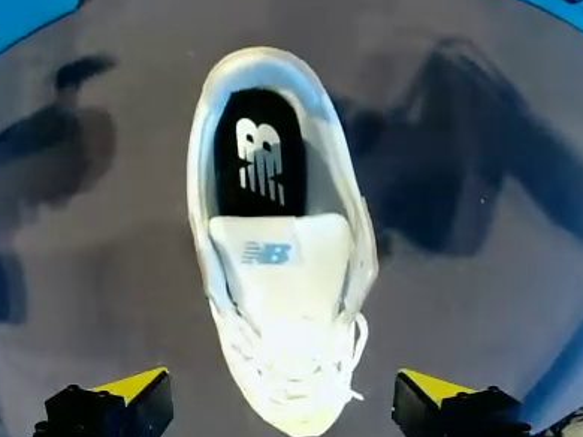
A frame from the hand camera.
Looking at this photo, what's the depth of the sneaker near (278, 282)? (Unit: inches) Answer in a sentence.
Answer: Measured from the camera, the sneaker near (278, 282) is 5.9 inches away.
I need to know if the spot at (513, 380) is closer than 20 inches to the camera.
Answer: yes
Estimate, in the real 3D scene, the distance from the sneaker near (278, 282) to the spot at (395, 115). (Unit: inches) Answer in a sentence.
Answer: From the sneaker near (278, 282) to the spot at (395, 115) it is 7.0 inches.
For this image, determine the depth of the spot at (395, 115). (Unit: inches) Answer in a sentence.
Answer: The spot at (395, 115) has a depth from the camera of 9.6 inches.
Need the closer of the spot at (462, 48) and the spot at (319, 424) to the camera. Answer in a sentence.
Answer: Between the spot at (462, 48) and the spot at (319, 424), the one closer to the camera is the spot at (319, 424).
